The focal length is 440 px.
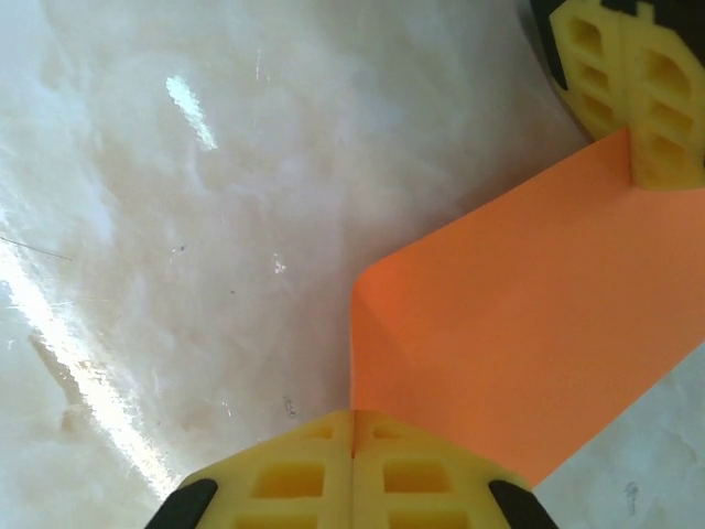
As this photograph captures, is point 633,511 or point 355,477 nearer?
point 355,477

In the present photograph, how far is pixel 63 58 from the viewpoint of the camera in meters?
0.090

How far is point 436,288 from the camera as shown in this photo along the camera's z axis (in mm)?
114

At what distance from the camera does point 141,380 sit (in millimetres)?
105

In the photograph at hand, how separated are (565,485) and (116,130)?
0.175 m

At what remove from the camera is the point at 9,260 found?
0.094m

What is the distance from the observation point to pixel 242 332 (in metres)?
0.110

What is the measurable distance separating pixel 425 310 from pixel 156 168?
7.4 centimetres

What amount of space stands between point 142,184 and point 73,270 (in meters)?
0.025

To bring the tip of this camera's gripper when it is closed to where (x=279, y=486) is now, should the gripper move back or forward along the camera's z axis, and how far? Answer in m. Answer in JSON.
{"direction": "back", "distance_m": 0.022}

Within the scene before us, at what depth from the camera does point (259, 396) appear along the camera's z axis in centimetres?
11.4

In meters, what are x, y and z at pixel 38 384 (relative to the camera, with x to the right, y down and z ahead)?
(-0.073, 0.027, 0.099)

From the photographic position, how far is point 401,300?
0.373ft

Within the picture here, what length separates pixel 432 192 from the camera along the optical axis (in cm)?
11.7

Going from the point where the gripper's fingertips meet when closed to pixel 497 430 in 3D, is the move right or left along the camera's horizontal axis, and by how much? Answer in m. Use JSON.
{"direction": "right", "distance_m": 0.040}

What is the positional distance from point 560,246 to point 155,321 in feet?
0.344

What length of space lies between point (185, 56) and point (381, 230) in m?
0.062

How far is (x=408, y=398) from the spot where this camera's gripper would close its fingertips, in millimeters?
28

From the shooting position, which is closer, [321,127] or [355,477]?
[355,477]

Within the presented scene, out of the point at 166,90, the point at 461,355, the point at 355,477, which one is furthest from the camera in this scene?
the point at 461,355

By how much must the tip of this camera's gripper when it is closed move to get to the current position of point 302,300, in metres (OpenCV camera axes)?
(-0.014, -0.027, 0.020)

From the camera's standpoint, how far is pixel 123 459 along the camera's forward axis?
107 mm

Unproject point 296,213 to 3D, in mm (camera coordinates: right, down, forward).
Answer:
(-14, -14, 109)

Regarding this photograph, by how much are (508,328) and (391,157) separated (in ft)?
0.183

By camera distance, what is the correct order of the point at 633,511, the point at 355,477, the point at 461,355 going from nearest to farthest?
1. the point at 355,477
2. the point at 461,355
3. the point at 633,511

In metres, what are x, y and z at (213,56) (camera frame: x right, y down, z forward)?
(-0.032, -0.048, 0.097)
